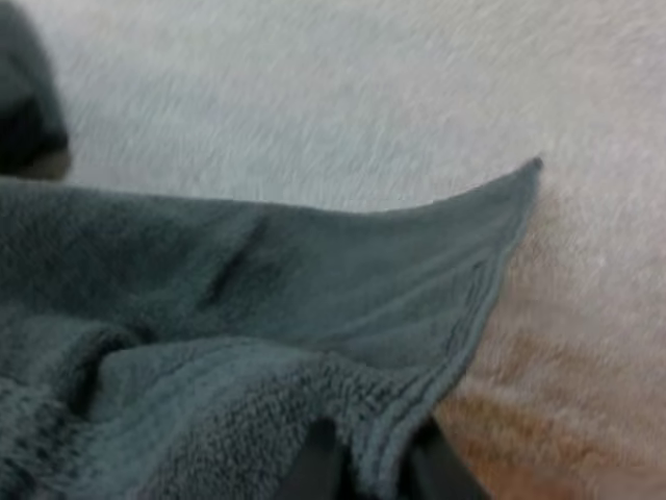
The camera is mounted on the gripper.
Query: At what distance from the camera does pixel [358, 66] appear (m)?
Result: Approximately 0.459 metres.
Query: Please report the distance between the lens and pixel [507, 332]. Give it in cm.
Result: It's about 39.4 centimetres away.
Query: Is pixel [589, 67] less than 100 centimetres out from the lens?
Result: yes
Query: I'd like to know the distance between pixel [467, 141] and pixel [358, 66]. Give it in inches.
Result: Roughly 3.9 inches.
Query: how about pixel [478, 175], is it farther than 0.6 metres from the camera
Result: no
